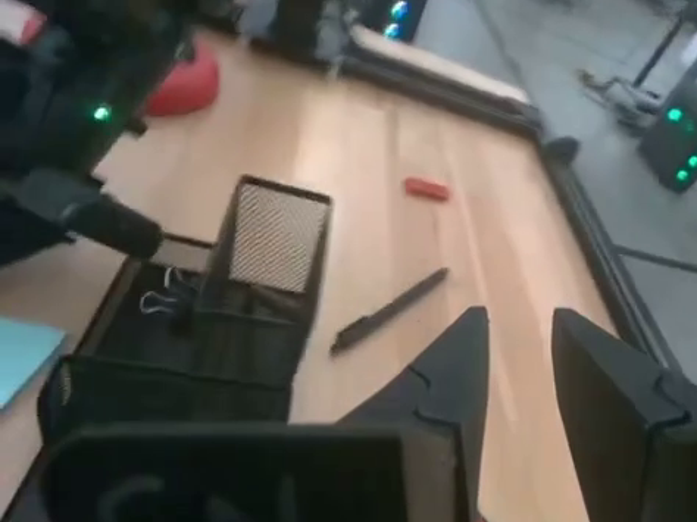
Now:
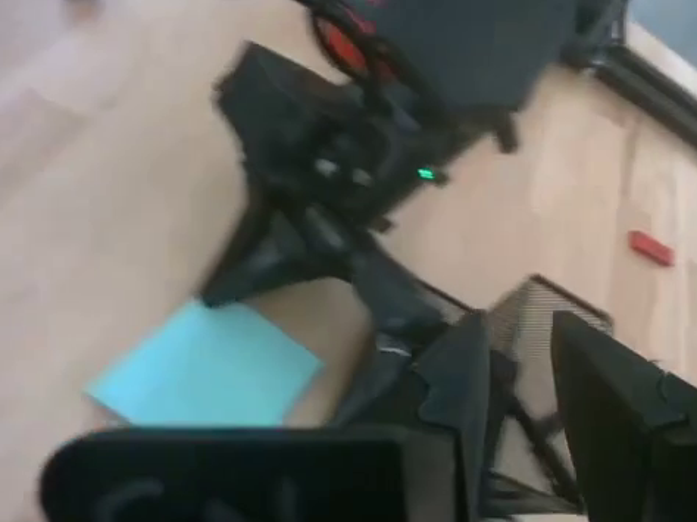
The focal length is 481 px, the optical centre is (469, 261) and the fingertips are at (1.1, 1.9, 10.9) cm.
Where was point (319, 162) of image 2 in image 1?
out of view
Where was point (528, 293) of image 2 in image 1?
[242, 195]
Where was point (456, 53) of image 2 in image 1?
out of view
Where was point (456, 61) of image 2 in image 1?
out of view
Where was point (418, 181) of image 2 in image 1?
[103, 129]
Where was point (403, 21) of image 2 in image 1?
out of view
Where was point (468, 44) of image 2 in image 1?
out of view
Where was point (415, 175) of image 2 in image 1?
[92, 120]
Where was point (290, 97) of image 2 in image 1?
out of view
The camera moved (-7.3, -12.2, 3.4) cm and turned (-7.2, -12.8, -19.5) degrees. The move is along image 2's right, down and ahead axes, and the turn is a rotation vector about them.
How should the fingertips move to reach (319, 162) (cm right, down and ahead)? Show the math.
Same point in image 1: out of view, so can't triangulate
Depth ~ 21.1 cm
Right of the camera = (x - centre x) * depth / focal length = (319 - 469) * 21.1 / 481 = -6.6 cm
Down from the camera = (y - centre y) * depth / focal length = (162 - 261) * 21.1 / 481 = -4.3 cm
From the fingertips = (right, down, depth) - fingertips = (-6.6, -4.3, 21.1) - (1.1, 1.9, 10.9) = (-7.7, -6.2, 10.2) cm
Between the fingers? no
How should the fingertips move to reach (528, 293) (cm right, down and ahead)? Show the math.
Same point in image 1: (242, 195)
Lens distortion: small
Corrected for the turn = (242, 195) rotated by (7.2, 12.8, 19.5) degrees = (398, 87)
Disparity in y = 87 - 293 = -206 px
Pixels from centre = 87 - 261 = -174 px
Depth = (focal length * move down - pixels from centre * move ahead) / disparity = (481 * (-12.2) - (-174) * 3.4) / (-206) = (-5868.2 - (-591.6)) / (-206) = -5276.6 / (-206) = 25.6 cm
Right of the camera = (x - centre x) * depth / focal length = (528 - 469) * 25.6 / 481 = 3.1 cm
Down from the camera = (y - centre y) * depth / focal length = (293 - 261) * 25.6 / 481 = 1.7 cm
From the fingertips = (right, down, depth) - fingertips = (3.1, 1.7, 25.6) - (1.1, 1.9, 10.9) = (2.0, -0.2, 14.7) cm
Between the fingers? no
